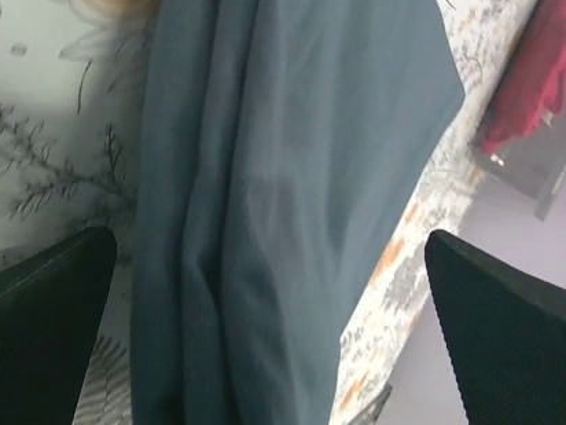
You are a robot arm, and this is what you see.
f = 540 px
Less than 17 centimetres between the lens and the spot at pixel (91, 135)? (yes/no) yes
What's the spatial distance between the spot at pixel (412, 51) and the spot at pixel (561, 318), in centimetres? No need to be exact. 16 centimetres
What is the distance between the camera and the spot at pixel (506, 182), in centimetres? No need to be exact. 55 centimetres
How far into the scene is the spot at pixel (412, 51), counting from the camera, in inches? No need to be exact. 9 inches
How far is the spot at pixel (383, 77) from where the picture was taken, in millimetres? 208 millimetres
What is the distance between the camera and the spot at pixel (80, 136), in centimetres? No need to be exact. 13 centimetres
